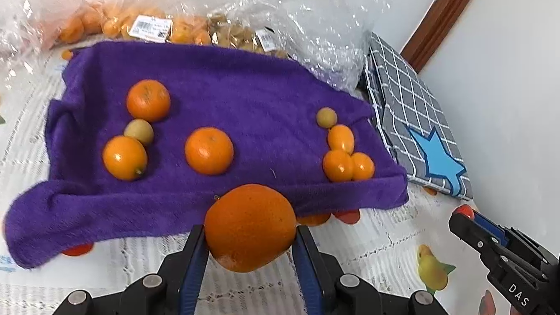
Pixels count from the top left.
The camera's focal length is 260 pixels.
The arm nudges the smaller orange near (341, 138) directly toward the small yellow fruit near (139, 128). In which image direction does the smaller orange near (341, 138) move, left or right?
Answer: Left
To carry the smaller orange near (341, 138) over to the large orange near (250, 224), should the arm head toward the right side of the frame?
Answer: No
If you widened the canvas to add room next to the large orange near (250, 224) on the side away from the small yellow fruit near (139, 128), which edge would you extend, right or left?
Answer: Right
Suppose someone insists the smaller orange near (341, 138) is not farther from the camera than the large orange near (250, 224). Are they right or wrong?
Answer: Wrong
